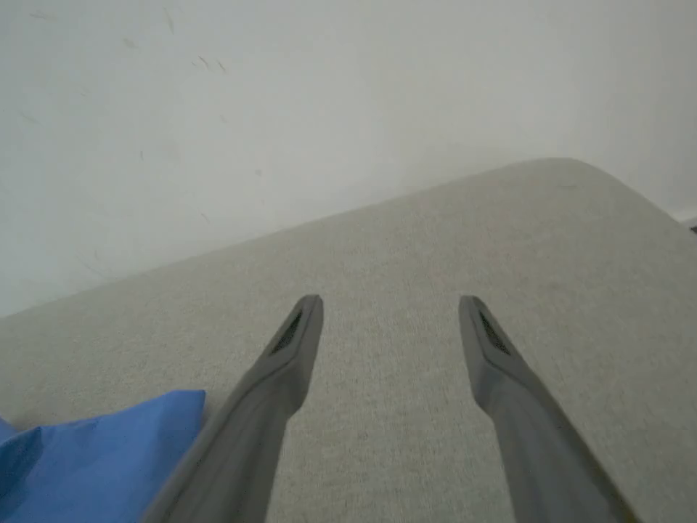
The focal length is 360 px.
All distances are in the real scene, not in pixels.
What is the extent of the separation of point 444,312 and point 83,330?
1.382ft

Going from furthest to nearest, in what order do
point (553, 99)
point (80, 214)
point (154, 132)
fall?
point (80, 214)
point (154, 132)
point (553, 99)

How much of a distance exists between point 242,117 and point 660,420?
0.588 metres

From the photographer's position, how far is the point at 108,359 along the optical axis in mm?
383

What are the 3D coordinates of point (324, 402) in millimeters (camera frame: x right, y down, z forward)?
(-17, 101, 262)

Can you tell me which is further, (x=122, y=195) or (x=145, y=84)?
(x=122, y=195)

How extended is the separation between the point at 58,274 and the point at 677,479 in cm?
95.4

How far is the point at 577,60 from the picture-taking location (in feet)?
1.537

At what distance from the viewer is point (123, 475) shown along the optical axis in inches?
9.34

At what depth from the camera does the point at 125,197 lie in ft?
2.124

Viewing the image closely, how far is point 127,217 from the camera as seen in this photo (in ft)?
2.200

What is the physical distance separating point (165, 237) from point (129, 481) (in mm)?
532

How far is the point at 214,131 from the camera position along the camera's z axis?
1.870ft

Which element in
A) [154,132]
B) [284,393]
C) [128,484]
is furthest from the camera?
[154,132]

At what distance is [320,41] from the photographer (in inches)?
19.16

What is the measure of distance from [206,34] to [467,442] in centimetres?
56.3

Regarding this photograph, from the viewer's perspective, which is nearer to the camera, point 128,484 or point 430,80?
point 128,484

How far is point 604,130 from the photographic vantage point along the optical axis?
20.51 inches

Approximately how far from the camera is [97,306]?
0.494 metres

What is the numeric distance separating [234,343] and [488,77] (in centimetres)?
48.1

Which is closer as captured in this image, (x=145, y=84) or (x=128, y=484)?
(x=128, y=484)

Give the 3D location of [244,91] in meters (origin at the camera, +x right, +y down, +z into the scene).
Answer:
(-0.149, -0.244, 0.533)

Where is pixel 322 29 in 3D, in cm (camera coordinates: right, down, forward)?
(-3.4, -30.9, 47.8)
